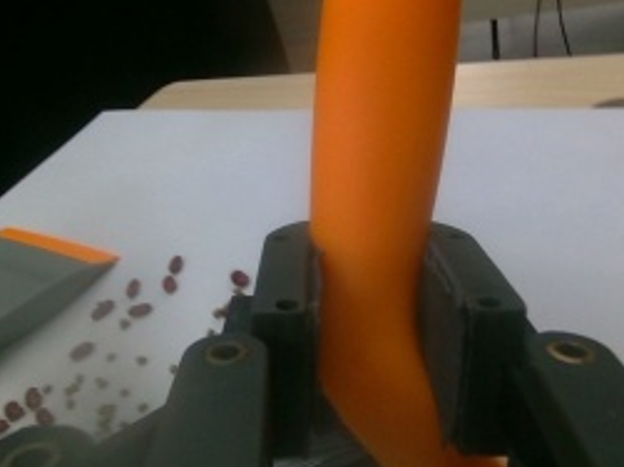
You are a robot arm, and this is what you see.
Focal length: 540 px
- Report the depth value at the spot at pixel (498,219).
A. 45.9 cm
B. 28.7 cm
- B.
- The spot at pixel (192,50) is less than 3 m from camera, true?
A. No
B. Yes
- B.
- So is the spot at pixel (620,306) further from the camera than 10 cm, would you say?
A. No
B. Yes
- B.
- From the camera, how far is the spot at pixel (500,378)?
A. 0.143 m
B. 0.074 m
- B.
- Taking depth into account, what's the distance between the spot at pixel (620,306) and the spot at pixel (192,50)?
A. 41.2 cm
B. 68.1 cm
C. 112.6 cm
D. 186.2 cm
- C.
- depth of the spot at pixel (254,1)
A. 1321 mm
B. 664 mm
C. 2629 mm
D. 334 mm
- A.
